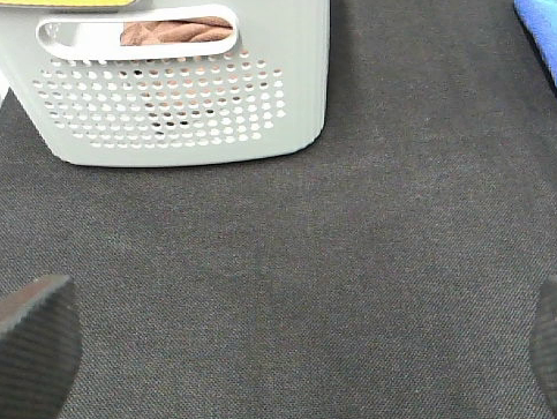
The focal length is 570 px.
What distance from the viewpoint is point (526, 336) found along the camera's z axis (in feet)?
1.115

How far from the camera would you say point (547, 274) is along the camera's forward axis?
1.186 ft

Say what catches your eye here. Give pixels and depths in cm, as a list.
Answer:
- brown cloth [179, 30]: 38.2 cm

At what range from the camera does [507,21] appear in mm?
506

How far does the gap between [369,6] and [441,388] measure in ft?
1.191

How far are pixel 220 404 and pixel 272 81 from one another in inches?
7.76

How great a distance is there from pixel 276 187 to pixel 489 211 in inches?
5.99

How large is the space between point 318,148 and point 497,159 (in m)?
0.134

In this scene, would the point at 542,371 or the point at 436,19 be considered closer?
the point at 542,371

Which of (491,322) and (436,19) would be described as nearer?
(491,322)

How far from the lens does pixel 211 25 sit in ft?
1.207

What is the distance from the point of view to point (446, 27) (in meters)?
0.510

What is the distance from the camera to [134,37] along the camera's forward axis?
404 millimetres

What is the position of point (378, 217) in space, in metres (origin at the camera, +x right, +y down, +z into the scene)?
(0.070, 0.006, 0.396)

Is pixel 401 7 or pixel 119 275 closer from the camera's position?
pixel 119 275

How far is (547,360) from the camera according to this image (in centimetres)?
10.9

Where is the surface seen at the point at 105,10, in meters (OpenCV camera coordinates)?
(-0.096, -0.110, 0.316)

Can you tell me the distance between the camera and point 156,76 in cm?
35.4
